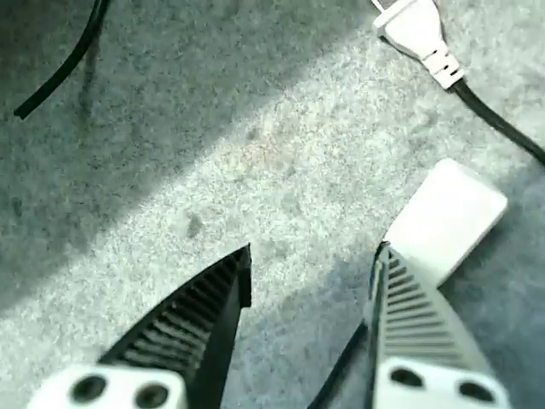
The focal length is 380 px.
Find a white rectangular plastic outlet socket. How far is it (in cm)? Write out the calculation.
Location: (447, 218)
Edges: (416, 193), (475, 245)
Size in the image = √((475 − 416)² + (245 − 193)²) = 79 px
Actual size ≈ 2.7 cm
Depth = focal length × actual size ÷ size in the image = 380 × 2.7 ÷ 79 = 13.0 cm
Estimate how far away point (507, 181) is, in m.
0.150
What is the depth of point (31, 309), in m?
0.211
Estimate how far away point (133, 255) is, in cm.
19.3
